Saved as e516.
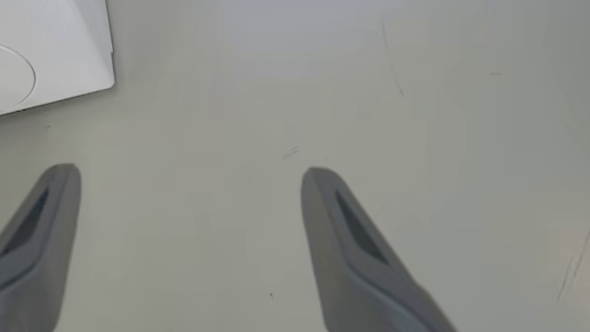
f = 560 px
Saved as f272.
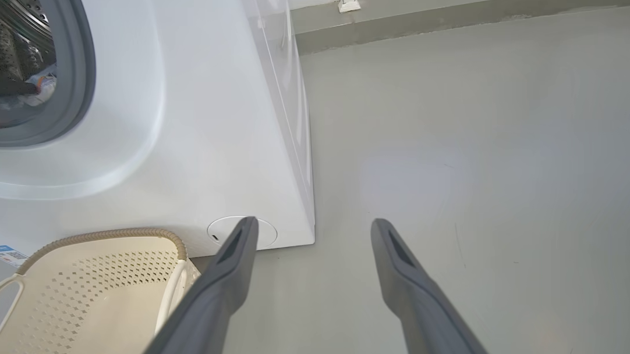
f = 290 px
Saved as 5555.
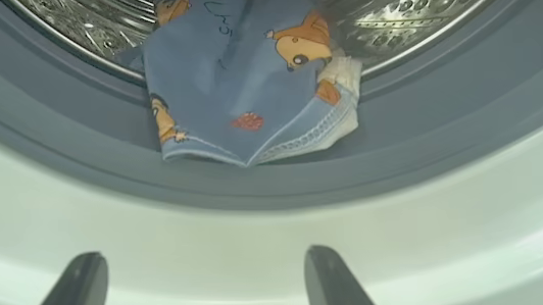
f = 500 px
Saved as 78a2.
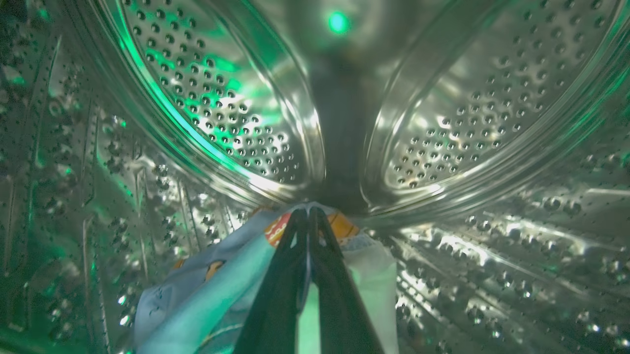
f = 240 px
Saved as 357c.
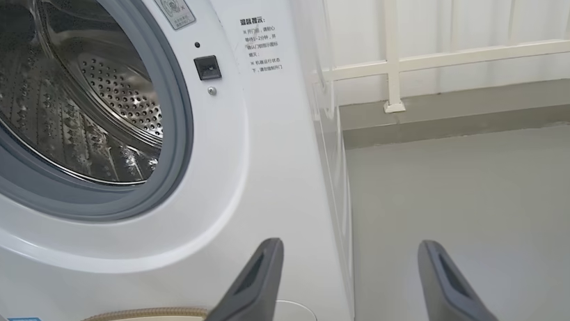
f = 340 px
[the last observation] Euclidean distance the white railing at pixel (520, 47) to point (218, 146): 946 millimeters
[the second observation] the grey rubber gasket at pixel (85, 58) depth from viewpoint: 226 millimeters
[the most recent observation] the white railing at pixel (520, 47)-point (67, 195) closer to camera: point (67, 195)
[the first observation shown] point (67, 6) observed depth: 319 millimeters
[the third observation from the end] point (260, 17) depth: 291 millimeters
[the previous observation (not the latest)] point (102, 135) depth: 207 millimeters
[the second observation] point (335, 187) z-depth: 519 millimeters
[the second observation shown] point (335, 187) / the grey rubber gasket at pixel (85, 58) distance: 390 millimeters
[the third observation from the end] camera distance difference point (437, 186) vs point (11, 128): 47 millimeters
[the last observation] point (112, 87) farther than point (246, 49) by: 426 millimeters
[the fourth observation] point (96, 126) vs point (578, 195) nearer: point (578, 195)
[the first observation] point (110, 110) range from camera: 416 millimeters
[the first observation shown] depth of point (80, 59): 369 millimeters
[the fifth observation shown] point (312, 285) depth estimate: 435 millimeters
